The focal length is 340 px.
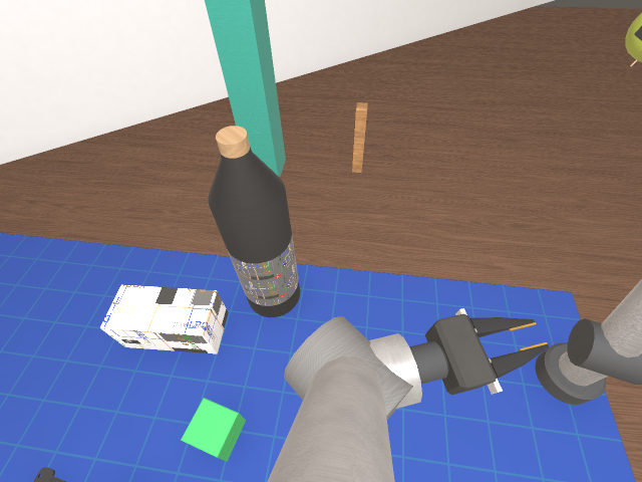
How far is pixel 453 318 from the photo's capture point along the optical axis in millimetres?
396

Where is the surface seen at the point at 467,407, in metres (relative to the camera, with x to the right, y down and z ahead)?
(0.198, 0.224, 0.464)

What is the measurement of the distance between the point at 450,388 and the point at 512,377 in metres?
0.16

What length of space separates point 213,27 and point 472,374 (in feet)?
5.22

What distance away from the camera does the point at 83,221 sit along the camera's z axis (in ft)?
6.27

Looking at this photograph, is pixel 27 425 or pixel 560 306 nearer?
pixel 27 425

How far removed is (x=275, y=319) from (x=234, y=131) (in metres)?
0.32

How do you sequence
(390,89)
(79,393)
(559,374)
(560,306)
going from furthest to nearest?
(390,89), (560,306), (79,393), (559,374)

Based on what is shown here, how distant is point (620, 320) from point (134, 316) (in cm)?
58.8

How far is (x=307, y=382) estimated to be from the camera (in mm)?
358

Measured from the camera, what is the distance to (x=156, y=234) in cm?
184.1

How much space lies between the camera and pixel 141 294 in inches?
19.58

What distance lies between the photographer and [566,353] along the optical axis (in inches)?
17.85

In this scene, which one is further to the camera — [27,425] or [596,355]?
[27,425]

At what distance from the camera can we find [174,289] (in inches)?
19.73

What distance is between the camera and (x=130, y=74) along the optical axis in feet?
7.35

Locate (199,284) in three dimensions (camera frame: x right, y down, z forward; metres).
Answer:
(-0.209, 0.075, 0.591)
